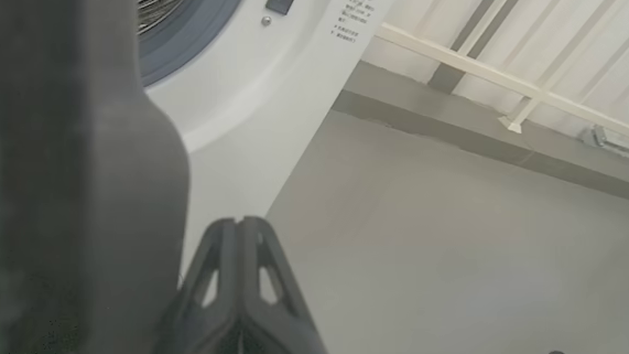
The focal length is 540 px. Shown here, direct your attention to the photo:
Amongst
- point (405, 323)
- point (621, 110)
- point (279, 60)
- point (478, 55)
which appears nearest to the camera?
point (279, 60)

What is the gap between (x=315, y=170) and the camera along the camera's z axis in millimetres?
1188

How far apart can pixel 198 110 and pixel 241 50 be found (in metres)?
0.072

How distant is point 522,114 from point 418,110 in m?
0.483

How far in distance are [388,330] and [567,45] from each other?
122.2cm

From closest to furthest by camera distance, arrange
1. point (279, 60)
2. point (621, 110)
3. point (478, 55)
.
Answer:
point (279, 60) → point (478, 55) → point (621, 110)

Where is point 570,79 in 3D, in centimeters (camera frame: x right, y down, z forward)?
(80.9, -31.1, 183.3)

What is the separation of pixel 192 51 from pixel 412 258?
0.778 metres

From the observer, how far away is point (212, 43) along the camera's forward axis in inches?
17.97

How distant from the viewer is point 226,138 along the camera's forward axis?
51.6cm

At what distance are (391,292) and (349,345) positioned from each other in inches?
7.02

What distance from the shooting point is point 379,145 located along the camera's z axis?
143.5cm

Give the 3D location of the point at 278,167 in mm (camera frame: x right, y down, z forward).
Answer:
(-38, -9, 553)

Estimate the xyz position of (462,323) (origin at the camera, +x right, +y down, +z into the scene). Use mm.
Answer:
(263, 265, 1054)

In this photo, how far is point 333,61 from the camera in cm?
49.1

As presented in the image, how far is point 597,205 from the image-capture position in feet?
6.389

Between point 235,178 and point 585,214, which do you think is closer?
point 235,178

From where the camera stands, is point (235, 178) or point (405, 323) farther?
point (405, 323)

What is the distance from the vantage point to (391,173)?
1.355 m

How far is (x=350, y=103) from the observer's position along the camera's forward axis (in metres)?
1.428

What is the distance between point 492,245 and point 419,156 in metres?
0.302

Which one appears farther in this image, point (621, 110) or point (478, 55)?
point (621, 110)

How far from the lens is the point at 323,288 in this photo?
92.1 cm
